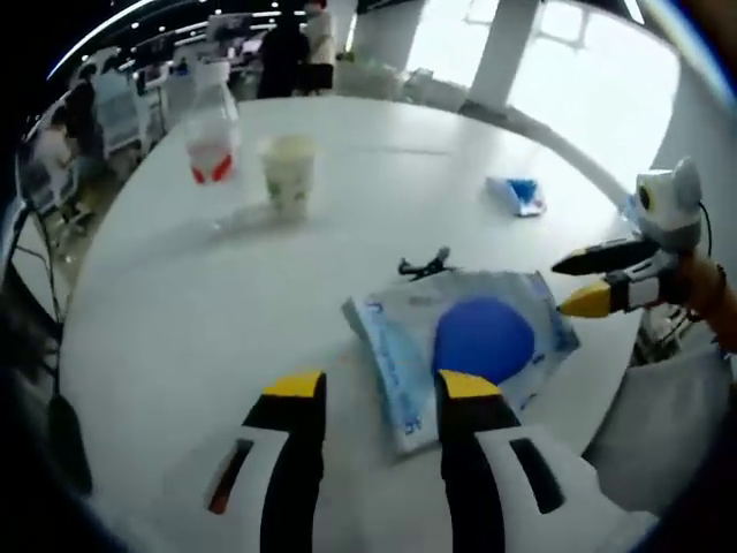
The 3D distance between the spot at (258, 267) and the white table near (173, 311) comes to 9cm.
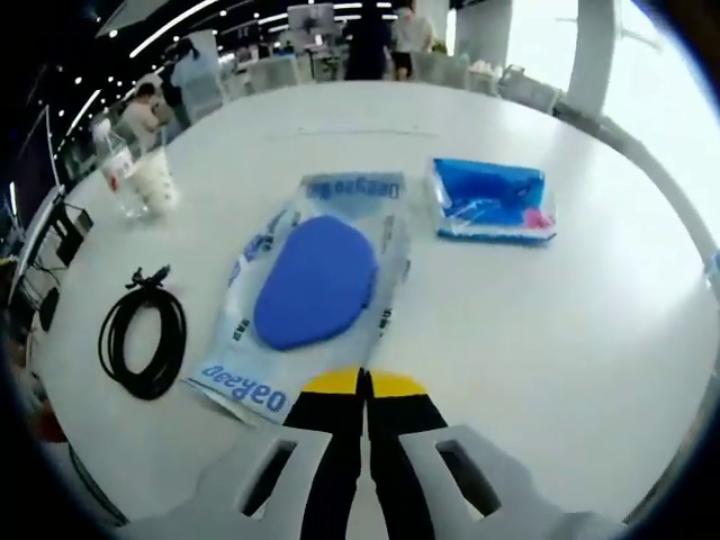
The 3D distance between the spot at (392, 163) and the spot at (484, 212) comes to 13cm.
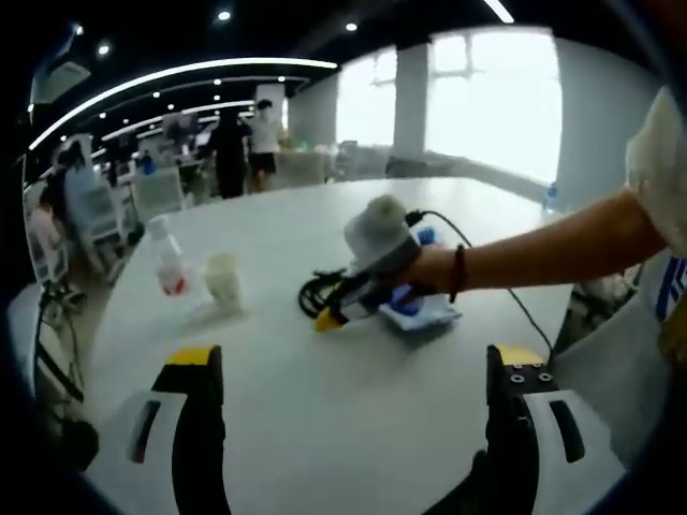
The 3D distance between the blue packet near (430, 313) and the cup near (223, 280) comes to 32cm.
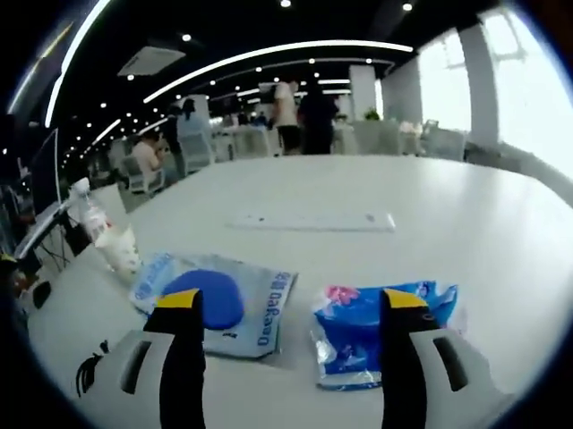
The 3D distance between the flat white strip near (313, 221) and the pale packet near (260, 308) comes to 19cm.
